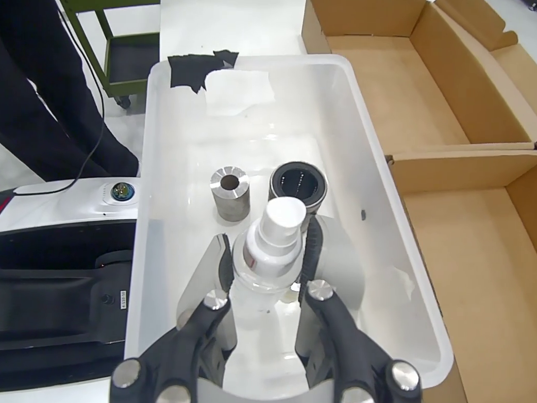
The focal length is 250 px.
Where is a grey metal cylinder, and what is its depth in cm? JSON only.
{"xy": [229, 192], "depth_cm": 23.6}
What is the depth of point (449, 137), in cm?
34.0
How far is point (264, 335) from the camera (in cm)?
24.0
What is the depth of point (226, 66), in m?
0.237
